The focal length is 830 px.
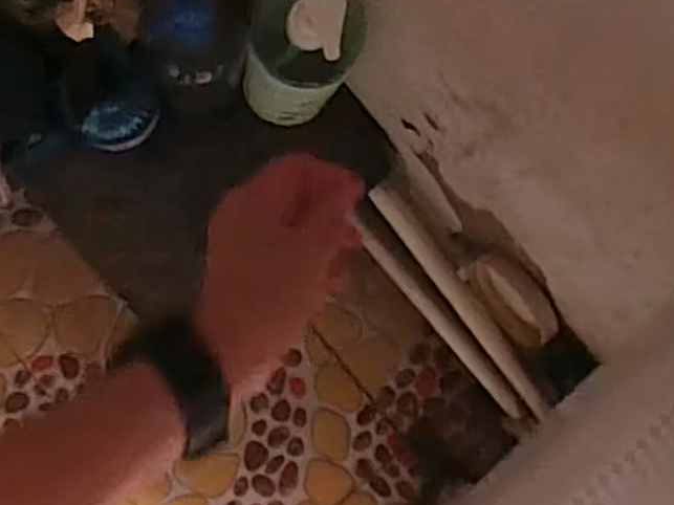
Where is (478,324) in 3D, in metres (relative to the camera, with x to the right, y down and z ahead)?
(0.139, 0.070, 0.844)

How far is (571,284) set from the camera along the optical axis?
0.693 metres

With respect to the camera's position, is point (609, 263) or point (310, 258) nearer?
point (310, 258)

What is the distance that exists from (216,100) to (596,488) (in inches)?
19.62

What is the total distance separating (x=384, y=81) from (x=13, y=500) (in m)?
0.482

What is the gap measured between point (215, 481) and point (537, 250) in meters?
0.514

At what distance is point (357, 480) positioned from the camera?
102.2 centimetres

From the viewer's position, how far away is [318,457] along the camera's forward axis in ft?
3.347

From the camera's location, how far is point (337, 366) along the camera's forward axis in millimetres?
1027

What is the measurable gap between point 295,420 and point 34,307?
34.5cm

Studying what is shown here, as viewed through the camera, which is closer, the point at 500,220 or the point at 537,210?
the point at 537,210

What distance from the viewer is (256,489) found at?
1.012 m

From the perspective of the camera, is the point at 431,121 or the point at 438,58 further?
the point at 431,121

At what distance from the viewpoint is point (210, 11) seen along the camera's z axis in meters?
0.707

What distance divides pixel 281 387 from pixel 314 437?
0.240 feet

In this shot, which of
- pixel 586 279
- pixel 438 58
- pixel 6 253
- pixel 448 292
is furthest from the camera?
pixel 6 253

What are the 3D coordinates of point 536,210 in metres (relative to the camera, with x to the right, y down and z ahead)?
(0.148, -0.033, 0.635)

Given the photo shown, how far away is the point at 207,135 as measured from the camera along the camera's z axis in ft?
2.512

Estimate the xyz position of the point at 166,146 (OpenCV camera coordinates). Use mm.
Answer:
(-159, -99, 757)

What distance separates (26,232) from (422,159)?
0.504 metres

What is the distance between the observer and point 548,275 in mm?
712

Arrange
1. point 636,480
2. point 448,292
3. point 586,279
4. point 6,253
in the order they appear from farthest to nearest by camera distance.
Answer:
point 6,253, point 448,292, point 586,279, point 636,480

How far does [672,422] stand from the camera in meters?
0.382
